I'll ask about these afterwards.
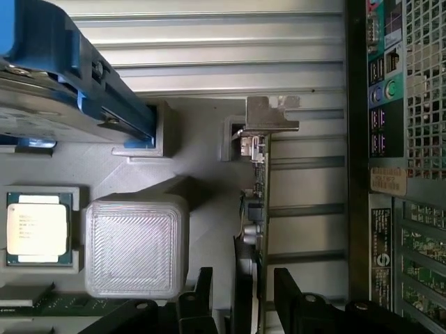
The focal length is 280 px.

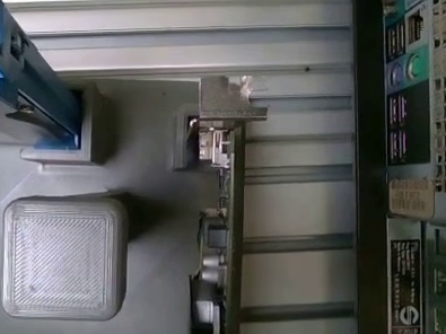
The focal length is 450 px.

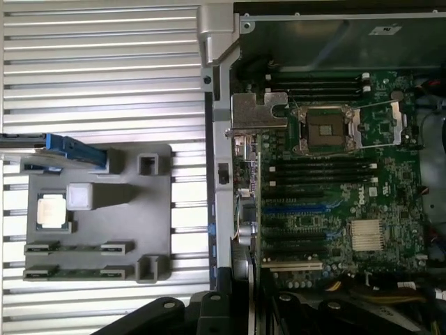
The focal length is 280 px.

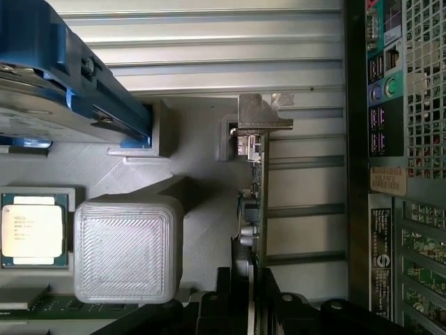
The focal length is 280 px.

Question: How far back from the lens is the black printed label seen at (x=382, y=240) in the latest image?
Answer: roughly 20.8 centimetres

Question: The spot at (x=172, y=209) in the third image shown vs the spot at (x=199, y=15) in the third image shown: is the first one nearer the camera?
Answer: no

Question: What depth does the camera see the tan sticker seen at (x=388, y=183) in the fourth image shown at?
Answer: roughly 18.3 centimetres

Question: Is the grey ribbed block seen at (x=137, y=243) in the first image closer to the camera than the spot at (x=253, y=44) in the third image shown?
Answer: yes

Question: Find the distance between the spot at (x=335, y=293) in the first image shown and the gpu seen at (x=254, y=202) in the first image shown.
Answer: roughly 13.8 centimetres

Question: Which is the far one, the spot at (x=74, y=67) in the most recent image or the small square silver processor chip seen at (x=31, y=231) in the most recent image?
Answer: the small square silver processor chip seen at (x=31, y=231) in the most recent image

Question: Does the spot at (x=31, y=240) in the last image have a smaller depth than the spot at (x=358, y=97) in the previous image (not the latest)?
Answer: yes

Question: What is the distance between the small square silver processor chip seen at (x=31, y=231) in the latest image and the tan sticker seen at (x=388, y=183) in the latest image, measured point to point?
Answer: roughly 25.2 centimetres

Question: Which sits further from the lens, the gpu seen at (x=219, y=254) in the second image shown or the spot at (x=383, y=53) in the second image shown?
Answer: the spot at (x=383, y=53) in the second image shown

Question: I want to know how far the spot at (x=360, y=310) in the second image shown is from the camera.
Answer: roughly 24.2 centimetres

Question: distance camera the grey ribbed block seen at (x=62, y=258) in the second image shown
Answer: roughly 9.8 centimetres

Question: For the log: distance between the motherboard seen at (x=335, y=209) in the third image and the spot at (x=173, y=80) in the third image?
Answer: roughly 31.9 centimetres

